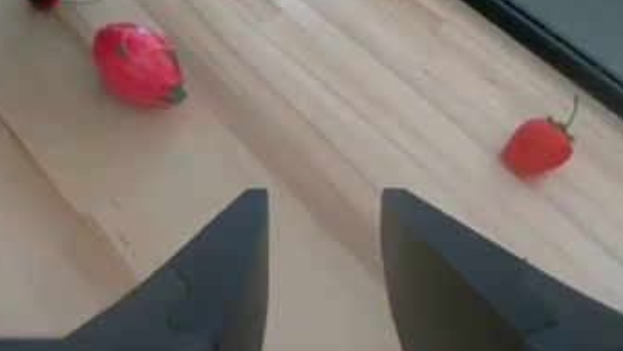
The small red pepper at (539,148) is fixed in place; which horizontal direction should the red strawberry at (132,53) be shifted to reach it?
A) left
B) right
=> B
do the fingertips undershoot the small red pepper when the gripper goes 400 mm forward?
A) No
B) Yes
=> A
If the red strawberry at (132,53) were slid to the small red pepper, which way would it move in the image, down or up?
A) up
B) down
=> B
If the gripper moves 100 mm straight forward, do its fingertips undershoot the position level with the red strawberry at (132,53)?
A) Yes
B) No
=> A
